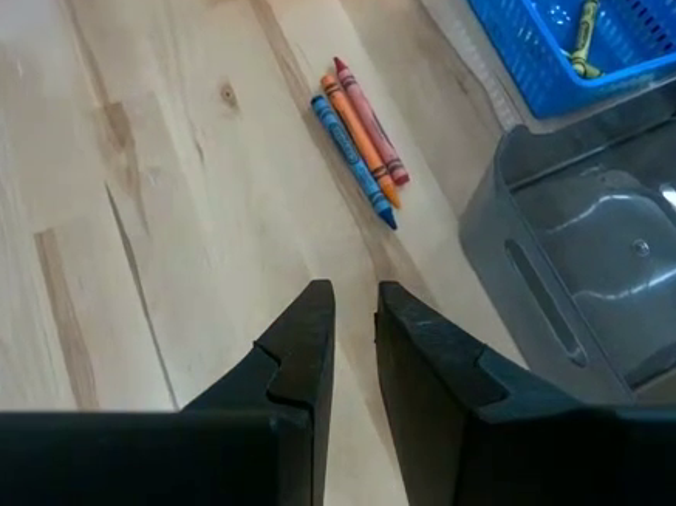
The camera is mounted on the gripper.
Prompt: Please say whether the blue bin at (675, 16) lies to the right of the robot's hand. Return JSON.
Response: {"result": true}

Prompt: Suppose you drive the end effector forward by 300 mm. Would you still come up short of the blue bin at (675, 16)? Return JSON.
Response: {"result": false}

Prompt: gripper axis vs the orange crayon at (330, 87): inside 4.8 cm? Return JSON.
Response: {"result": true}

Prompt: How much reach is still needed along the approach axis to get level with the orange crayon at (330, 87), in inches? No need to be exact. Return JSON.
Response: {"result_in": 8}

